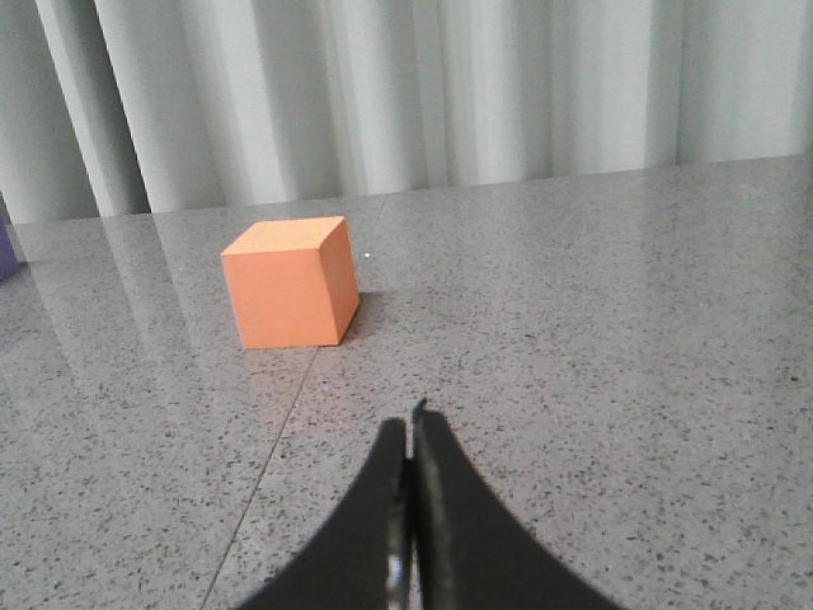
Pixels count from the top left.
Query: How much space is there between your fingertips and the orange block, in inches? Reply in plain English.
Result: It's 10.0 in.
